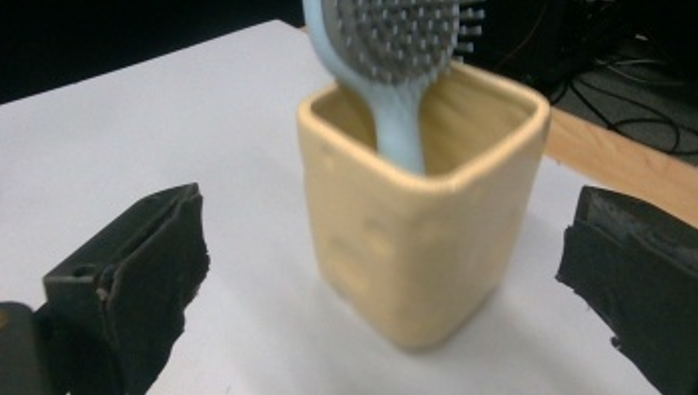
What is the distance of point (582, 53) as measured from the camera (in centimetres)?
173.3

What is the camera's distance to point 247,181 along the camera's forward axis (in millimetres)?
320

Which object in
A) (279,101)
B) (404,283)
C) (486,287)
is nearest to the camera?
(404,283)

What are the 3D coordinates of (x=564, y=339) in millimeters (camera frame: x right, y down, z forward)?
(107, 71, 220)

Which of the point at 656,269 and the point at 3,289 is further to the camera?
the point at 3,289

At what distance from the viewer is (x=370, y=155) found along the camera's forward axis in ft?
0.51

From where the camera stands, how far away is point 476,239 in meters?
0.18

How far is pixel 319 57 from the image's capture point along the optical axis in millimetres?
182

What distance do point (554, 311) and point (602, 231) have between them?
0.17m

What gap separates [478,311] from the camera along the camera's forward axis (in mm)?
233

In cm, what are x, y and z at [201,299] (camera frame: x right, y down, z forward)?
(-8.3, 5.7, 24.4)

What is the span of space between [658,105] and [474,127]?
5.709 ft

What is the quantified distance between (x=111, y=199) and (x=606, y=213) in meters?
0.32

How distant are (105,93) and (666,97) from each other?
6.109 feet

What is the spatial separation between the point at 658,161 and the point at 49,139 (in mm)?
513

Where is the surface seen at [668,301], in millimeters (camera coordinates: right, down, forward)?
(48, 16, 67)

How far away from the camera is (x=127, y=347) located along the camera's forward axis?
65 millimetres

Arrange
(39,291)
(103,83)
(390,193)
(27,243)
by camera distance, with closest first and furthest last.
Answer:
1. (390,193)
2. (39,291)
3. (27,243)
4. (103,83)

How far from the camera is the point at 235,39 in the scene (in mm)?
524

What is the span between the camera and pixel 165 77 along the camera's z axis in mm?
455

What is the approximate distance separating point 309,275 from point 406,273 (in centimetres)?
9.5

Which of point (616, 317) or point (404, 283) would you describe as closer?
point (616, 317)

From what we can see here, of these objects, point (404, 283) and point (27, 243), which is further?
point (27, 243)
